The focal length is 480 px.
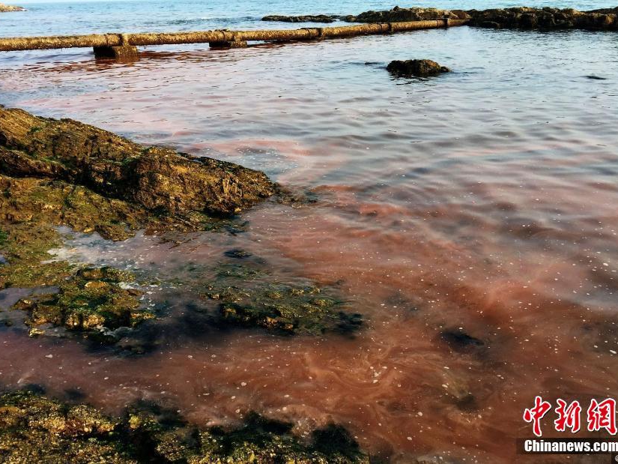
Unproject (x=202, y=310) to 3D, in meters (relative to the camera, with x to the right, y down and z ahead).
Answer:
(-0.96, 0.71, 4.28)

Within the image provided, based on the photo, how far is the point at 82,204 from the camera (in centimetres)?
589

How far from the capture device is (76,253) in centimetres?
507

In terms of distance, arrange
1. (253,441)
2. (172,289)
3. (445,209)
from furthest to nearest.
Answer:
(445,209)
(172,289)
(253,441)

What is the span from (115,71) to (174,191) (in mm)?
14850

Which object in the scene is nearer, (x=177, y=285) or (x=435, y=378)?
(x=435, y=378)

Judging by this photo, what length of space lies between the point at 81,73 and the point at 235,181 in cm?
1504

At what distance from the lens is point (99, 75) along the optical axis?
1771 centimetres

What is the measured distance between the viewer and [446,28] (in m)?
33.2

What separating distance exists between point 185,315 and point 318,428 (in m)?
1.68

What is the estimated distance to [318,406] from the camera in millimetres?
3307

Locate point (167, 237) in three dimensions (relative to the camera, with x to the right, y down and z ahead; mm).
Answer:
(-1657, 70, 5564)

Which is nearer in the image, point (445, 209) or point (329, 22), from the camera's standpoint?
point (445, 209)

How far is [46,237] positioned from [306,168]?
4.10m

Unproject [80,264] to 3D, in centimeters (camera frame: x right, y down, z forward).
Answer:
(-235, 33, 488)

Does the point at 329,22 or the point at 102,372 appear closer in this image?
the point at 102,372

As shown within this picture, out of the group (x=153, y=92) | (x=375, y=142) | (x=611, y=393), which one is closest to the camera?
(x=611, y=393)

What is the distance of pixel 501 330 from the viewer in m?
4.16

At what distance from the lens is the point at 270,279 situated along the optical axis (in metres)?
4.82

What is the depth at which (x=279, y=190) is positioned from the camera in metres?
7.03

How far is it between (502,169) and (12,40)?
21720 millimetres

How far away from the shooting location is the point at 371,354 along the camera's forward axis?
3.84m

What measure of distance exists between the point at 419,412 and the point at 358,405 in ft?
1.39
